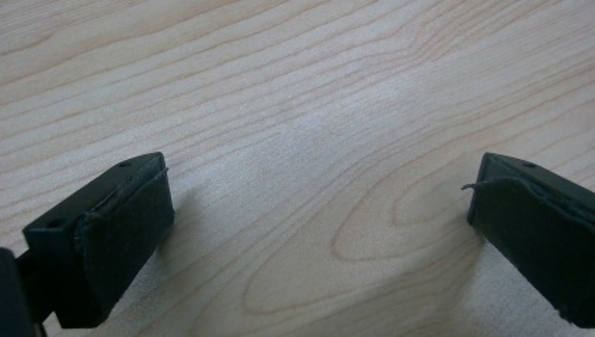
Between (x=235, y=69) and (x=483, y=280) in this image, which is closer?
(x=483, y=280)

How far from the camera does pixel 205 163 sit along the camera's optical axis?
0.106 meters

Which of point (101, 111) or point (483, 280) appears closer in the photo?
point (483, 280)

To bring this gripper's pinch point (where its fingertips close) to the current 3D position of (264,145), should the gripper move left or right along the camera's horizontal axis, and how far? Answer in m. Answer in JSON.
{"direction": "left", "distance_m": 0.021}

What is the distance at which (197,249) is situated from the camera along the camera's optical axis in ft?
0.314

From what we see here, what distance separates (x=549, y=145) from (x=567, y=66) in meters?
0.041

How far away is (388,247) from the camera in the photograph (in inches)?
3.79

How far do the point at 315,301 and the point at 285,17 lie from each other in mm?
114

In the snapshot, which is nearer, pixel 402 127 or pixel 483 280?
pixel 483 280

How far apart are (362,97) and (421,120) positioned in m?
0.024

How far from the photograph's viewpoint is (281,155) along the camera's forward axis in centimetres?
10.8

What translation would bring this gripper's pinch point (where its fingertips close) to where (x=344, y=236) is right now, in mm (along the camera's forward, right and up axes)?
(-16, 5, -14)

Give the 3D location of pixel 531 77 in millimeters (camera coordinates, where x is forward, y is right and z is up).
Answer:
(122, 94, 37)

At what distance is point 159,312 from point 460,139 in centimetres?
11.6

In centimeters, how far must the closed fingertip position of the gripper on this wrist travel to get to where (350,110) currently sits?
3.1

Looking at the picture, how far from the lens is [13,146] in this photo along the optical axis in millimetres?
108

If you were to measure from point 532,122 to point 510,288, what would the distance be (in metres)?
0.063

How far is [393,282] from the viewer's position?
0.092 m

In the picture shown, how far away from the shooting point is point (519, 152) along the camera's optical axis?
0.109m

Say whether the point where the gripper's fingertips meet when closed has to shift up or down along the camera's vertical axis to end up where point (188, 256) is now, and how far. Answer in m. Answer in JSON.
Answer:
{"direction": "down", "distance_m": 0.020}

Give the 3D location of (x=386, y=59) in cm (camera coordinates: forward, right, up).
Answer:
(12.5, 3.6, 4.5)

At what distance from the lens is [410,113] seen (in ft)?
0.378

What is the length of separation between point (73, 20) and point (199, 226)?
0.364ft

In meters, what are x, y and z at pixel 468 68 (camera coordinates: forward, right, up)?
(0.123, 0.069, 0.041)

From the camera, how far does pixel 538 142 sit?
111 millimetres
